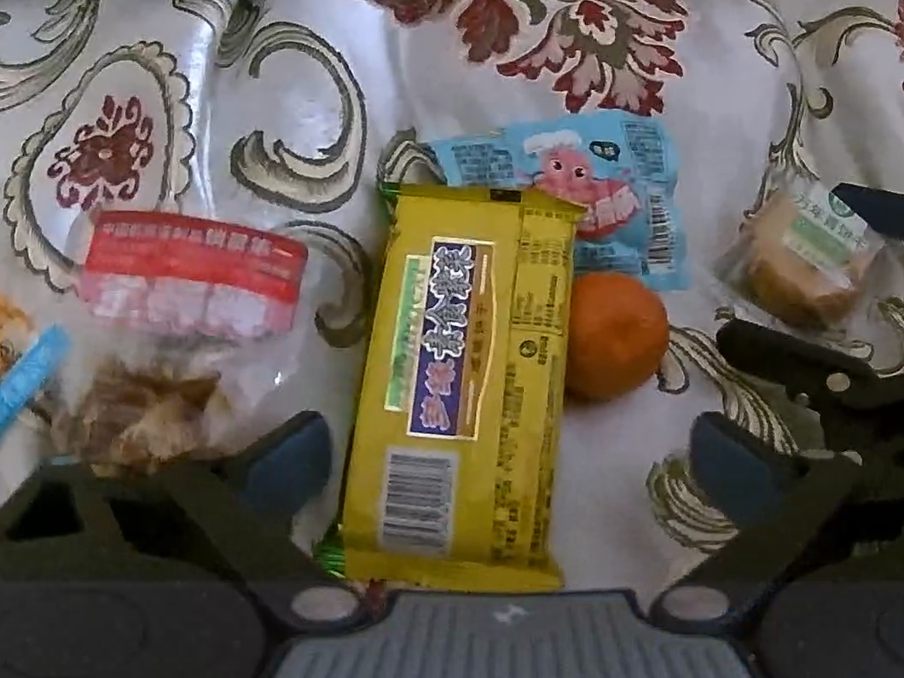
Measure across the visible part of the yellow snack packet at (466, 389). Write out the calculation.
Physical span ≈ 4.9 cm
Opposite edges: (360, 384), (562, 394)
Apparent span = √((562 - 360)² + (394 - 384)²) = 202 px
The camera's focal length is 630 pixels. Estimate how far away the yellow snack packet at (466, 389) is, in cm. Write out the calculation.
Depth = focal length · physical span / apparent span = 630 · 4.9 / 202 = 15.3 cm
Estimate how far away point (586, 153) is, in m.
0.21
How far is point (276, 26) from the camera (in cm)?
18.5
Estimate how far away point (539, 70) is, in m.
0.22
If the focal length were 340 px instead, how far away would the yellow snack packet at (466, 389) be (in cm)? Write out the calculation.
Depth = focal length · physical span / apparent span = 340 · 4.9 / 202 = 8.2 cm
